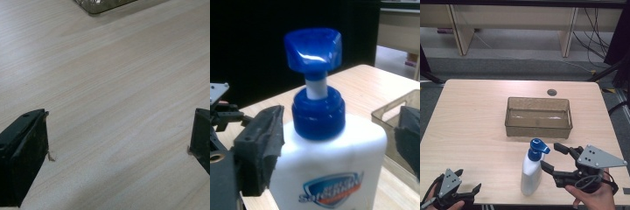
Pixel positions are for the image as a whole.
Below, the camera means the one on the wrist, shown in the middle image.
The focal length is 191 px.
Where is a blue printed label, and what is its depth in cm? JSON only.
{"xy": [332, 192], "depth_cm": 14.0}
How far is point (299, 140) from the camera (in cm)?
12.8
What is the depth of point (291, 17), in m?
1.313
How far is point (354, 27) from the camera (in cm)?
152.6
